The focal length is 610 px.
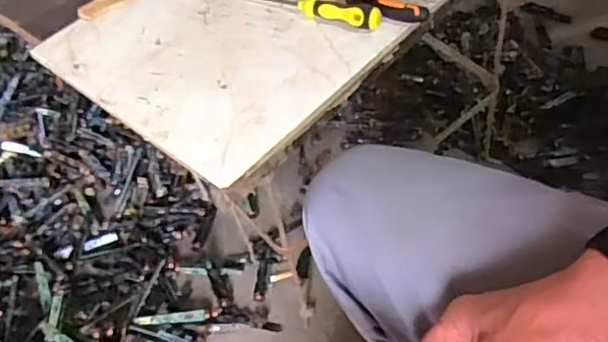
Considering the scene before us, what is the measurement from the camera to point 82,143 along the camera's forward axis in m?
1.113

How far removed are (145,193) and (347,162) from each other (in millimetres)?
641

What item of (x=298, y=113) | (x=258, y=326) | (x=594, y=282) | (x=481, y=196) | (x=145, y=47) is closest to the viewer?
(x=594, y=282)

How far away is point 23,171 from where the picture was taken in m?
1.088

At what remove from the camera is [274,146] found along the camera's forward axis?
1.694 feet

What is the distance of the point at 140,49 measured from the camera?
61.6cm

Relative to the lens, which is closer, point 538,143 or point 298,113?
point 298,113

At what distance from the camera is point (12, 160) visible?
43.28 inches

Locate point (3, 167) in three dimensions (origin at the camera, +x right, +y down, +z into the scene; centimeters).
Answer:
(-51.2, -0.5, 109.2)

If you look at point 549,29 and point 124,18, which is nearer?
point 124,18

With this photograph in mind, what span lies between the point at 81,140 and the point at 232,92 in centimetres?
64.3

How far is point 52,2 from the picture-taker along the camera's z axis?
689 millimetres

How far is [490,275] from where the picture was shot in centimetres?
42.5

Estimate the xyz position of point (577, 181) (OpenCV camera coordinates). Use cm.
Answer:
(43.7, 1.7, 95.1)

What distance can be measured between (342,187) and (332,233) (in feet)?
0.122

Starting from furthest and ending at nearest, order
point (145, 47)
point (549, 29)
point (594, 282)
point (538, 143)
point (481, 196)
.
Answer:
1. point (549, 29)
2. point (538, 143)
3. point (145, 47)
4. point (481, 196)
5. point (594, 282)

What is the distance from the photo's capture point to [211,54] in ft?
1.964

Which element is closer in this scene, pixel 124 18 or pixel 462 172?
pixel 462 172

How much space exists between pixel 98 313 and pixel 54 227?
0.206m

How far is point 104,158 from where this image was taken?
1117 mm

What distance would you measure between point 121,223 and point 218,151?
577 mm

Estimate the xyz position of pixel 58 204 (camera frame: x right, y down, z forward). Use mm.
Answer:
(-414, 59, 1074)

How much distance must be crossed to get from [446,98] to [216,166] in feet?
2.146
